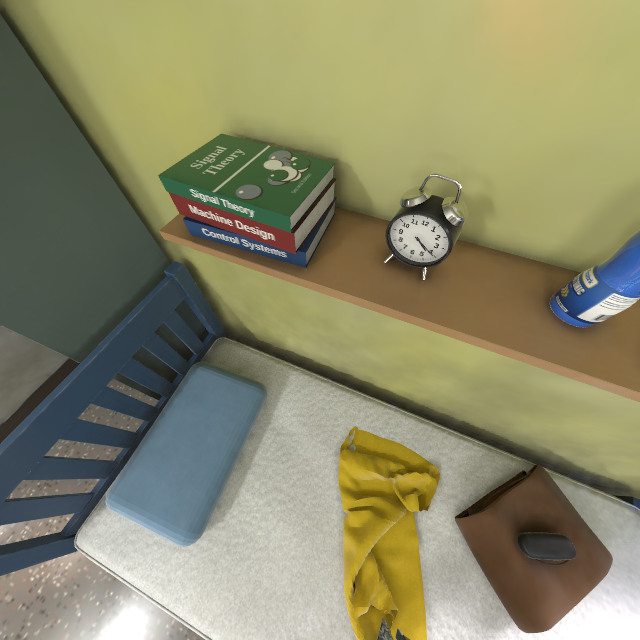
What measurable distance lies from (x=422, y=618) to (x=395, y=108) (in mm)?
1289

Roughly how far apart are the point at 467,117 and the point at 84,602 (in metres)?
2.13

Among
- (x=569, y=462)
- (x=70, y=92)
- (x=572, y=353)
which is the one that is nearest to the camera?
(x=572, y=353)

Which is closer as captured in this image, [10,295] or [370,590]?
[10,295]

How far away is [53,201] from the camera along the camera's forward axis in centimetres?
61.2

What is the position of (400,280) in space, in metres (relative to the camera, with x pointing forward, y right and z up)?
(0.412, 0.133, 0.065)

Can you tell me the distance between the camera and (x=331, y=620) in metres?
0.76

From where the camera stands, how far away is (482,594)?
2.588 feet

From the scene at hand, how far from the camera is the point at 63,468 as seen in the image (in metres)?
0.77

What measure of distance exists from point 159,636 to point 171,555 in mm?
656

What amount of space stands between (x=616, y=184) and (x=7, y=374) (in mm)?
2377

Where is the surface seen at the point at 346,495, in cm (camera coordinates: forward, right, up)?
(89.0, 9.5, -62.7)

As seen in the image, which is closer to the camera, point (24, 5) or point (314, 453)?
point (24, 5)

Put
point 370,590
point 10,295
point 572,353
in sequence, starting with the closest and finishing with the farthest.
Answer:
point 572,353, point 10,295, point 370,590

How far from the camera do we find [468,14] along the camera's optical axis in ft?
0.88

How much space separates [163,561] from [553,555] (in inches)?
47.55

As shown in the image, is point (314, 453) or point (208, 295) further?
point (208, 295)

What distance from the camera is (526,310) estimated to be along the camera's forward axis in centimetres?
38.5

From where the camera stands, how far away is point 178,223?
47.7 centimetres

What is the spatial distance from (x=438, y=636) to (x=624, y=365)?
97.1 cm

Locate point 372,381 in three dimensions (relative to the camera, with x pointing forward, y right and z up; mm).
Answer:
(1187, 250, -293)

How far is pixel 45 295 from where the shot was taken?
66.0cm

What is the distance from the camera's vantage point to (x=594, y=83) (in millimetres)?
273
